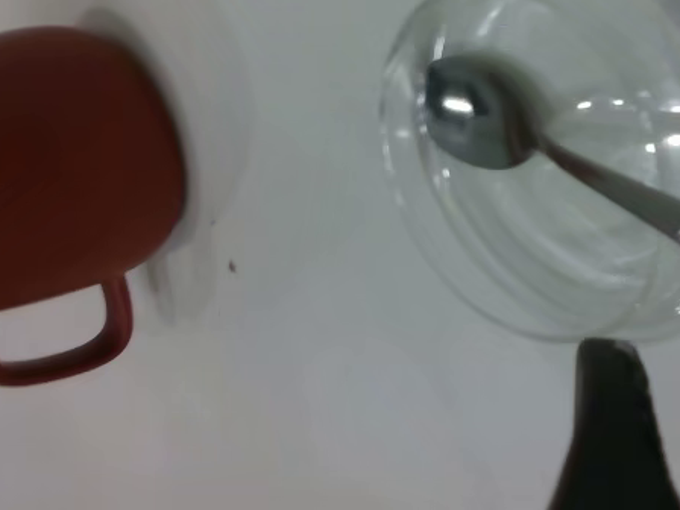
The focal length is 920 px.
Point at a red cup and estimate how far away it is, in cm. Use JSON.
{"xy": [61, 169], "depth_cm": 28.4}
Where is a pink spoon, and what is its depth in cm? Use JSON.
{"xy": [615, 179], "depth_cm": 18.5}
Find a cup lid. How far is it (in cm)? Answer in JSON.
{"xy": [577, 123], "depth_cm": 19.4}
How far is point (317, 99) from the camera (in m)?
0.26
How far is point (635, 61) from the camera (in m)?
0.18
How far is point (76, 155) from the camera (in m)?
0.29
